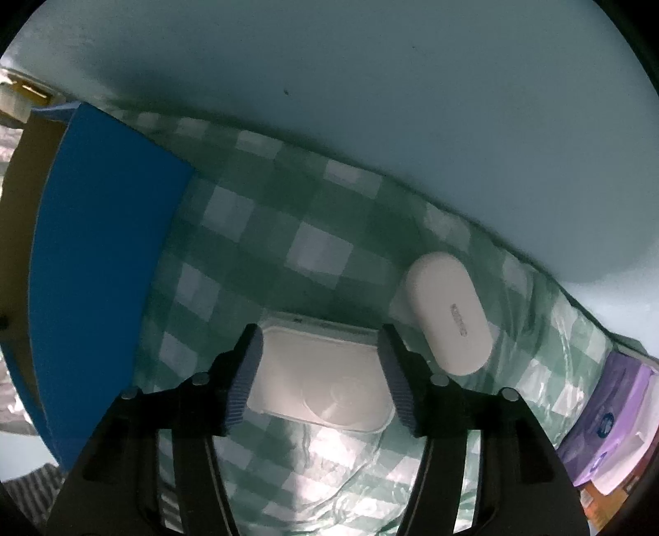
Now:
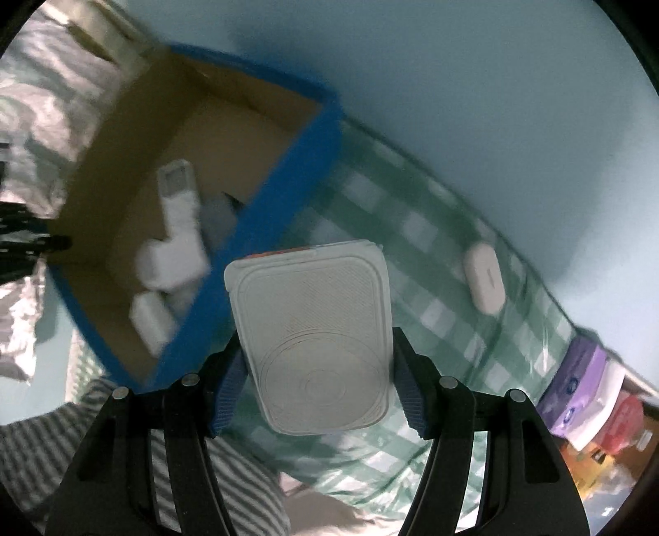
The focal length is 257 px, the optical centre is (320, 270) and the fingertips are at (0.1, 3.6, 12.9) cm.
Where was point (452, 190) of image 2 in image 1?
[371, 169]
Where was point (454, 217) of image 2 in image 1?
[382, 218]
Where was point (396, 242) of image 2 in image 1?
[281, 280]
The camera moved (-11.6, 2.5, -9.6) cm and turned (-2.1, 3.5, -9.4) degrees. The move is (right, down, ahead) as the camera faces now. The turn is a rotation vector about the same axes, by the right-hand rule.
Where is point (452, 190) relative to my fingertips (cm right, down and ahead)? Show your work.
Match in image 1: (371, 169)
Lens distortion: too large to triangulate
Depth ~ 24.3 cm
Right of the camera ~ 14.4 cm
Down from the camera ~ -8.7 cm
Offset = (right, down, depth) - fingertips = (14.4, -8.7, 24.3) - (0.1, 3.6, 12.9) = (14.3, -12.3, 11.4) cm
Would the fingertips close on that exact spot? no
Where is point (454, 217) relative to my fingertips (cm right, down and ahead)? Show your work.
Match in image 1: (382, 218)
Lens distortion: too large to triangulate
Depth ~ 25.7 cm
Right of the camera ~ 15.3 cm
Down from the camera ~ -5.9 cm
Offset = (right, down, depth) - fingertips = (15.3, -5.9, 25.7) - (0.1, 3.6, 12.9) = (15.2, -9.5, 12.8) cm
Would the fingertips close on that exact spot? no
